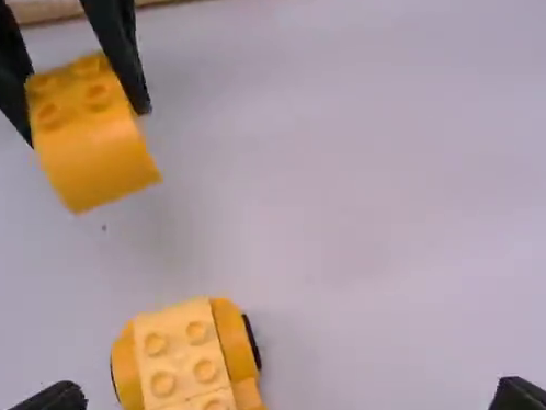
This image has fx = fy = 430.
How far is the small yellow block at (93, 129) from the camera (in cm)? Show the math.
Actual span ≈ 3.2 cm
Opposite edges: (38, 153), (133, 112)
Apparent span = sqrt((133 - 38)^2 + (153 - 112)^2) = 103 px
Depth = focal length * actual span / apparent span = 430 * 3.2 / 103 = 13.4 cm
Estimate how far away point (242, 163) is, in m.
0.276
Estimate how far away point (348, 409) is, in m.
0.194
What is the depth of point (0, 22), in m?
0.167
